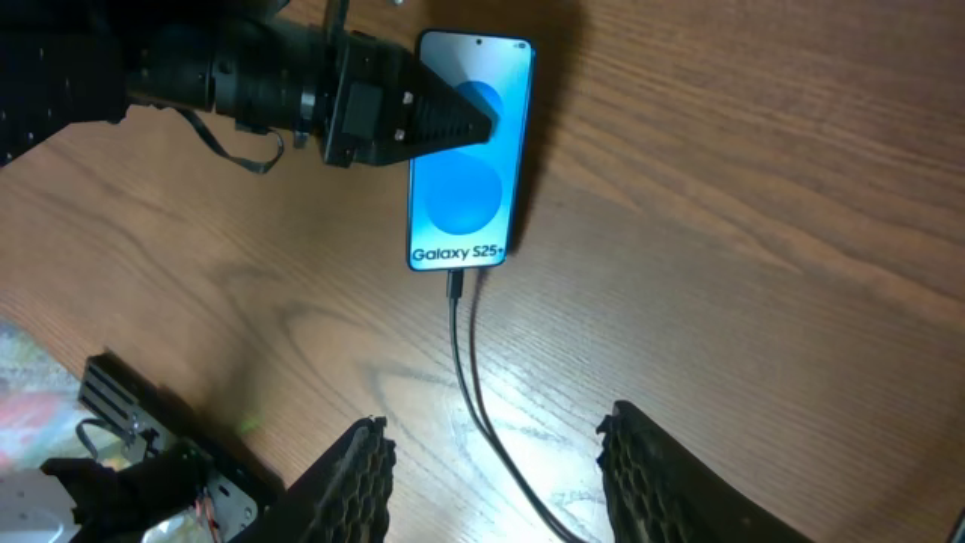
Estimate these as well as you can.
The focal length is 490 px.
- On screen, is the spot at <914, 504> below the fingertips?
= yes
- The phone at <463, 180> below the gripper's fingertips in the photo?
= no
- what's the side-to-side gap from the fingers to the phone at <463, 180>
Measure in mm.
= 12 left
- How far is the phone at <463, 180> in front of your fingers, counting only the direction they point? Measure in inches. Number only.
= 10.2
